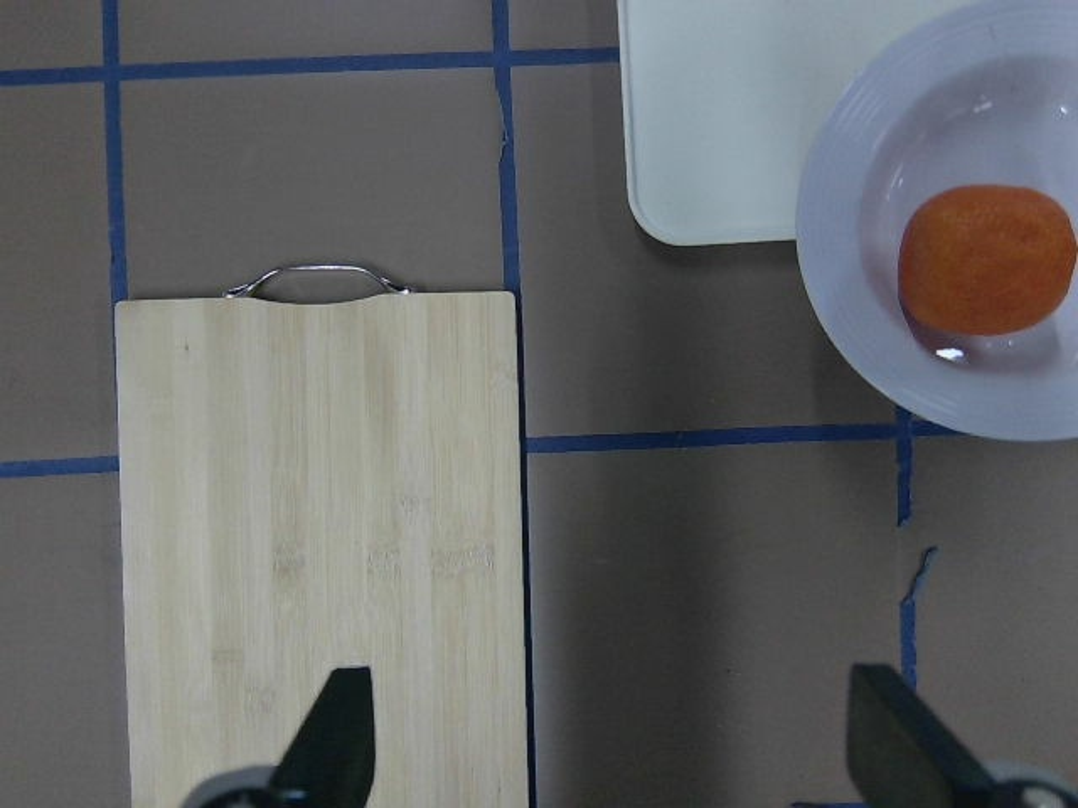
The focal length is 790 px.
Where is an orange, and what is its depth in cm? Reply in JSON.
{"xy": [986, 256], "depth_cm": 38.6}
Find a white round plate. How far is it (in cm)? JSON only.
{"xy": [967, 101], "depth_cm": 44.4}
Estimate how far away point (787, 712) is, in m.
0.49
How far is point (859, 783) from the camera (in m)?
0.14
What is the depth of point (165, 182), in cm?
47.2
